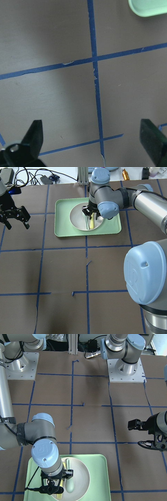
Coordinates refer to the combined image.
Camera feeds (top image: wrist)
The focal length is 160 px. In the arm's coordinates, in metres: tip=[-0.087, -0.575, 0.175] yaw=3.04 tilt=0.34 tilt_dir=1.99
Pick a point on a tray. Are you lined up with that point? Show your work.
Tray: pixel (156, 7)
Going straight down, the gripper lands at: (70, 59)
Offset right in the image ≈ 0.158 m
Offset up in the image ≈ 0.086 m
Image right, in the arm's axes = (cos(yaw), sin(yaw)) = (cos(3.04), sin(3.04)) = (-0.995, 0.101)
Image up, in the arm's axes = (-sin(yaw), cos(yaw)) = (-0.101, -0.995)
Move = offset right × image right + offset up × image up = 0.158 × (-0.995, 0.101) + 0.086 × (-0.101, -0.995) = (-0.166, -0.070) m
New position = tip + move = (-0.087, -0.575) + (-0.166, -0.070) = (-0.253, -0.645) m
Distance to move = √((-0.166)² + (-0.070)²) = 0.180 m
Lined up (within 0.02 m)? 0.180 ≥ 0.02, so no
